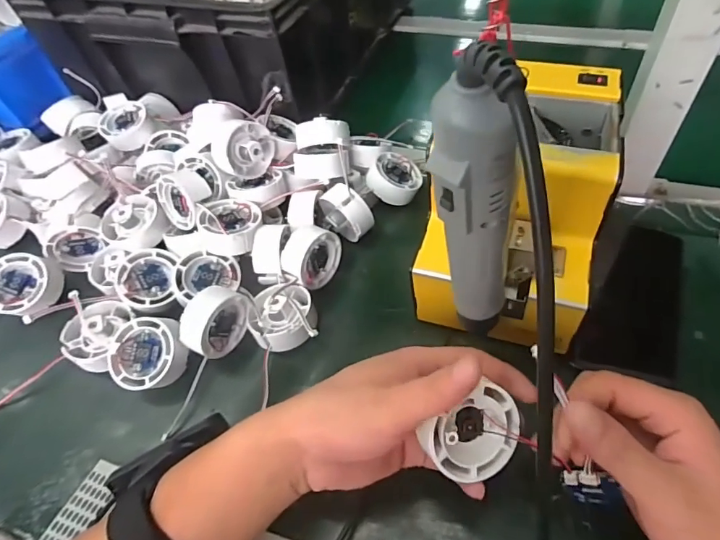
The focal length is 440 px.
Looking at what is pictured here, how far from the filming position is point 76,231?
439mm

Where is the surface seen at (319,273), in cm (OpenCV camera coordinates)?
(-3.4, 0.1, 41.1)

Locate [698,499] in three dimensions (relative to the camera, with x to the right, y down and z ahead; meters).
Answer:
(0.148, 0.099, 0.186)

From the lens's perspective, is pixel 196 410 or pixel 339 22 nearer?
pixel 196 410

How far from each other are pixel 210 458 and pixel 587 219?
10.88 inches

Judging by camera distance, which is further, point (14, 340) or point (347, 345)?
point (14, 340)

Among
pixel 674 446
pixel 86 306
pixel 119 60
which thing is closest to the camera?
pixel 674 446

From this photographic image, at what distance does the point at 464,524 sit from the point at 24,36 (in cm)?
68.4

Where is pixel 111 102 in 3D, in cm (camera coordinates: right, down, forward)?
(-29.6, -20.7, 55.4)

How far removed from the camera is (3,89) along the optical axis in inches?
22.13

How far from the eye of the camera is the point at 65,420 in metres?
0.377

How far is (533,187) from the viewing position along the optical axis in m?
0.120

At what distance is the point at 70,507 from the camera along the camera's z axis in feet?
1.127

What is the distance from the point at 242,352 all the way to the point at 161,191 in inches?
6.81

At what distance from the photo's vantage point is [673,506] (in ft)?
0.623

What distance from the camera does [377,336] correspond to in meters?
0.375

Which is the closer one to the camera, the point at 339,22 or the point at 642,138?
the point at 642,138

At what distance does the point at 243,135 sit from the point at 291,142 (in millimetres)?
57

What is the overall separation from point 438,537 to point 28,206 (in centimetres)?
51.0

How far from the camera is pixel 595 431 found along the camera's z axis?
20.6 cm

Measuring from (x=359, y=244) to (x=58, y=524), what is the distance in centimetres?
29.6

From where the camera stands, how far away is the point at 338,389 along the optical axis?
0.845 feet

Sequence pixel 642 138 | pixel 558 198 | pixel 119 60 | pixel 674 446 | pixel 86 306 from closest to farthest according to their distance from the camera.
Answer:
1. pixel 674 446
2. pixel 558 198
3. pixel 642 138
4. pixel 86 306
5. pixel 119 60
